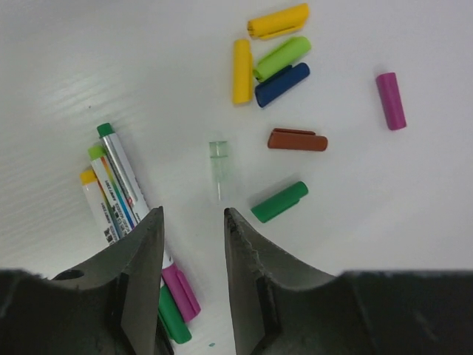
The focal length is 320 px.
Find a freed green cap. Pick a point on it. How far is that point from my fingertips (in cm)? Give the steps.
Where the fingertips would meet: at (193, 214), depth ~ 15.0 cm
Freed green cap: at (284, 200), depth ~ 21.8 cm
Forward = object depth - fingertip depth = 21.8 - 15.0 = 6.8 cm
Right of the fingertips ~ 6.2 cm
Down from the fingertips ~ -0.2 cm
Total distance = sqrt(forward**2 + right**2 + down**2) = sqrt(6.8**2 + 6.2**2 + (-0.2)**2) = 9.2 cm
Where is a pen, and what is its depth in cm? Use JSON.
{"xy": [174, 276], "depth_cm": 20.8}
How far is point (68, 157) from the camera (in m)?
0.202
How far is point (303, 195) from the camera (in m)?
0.220
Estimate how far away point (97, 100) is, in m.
0.203
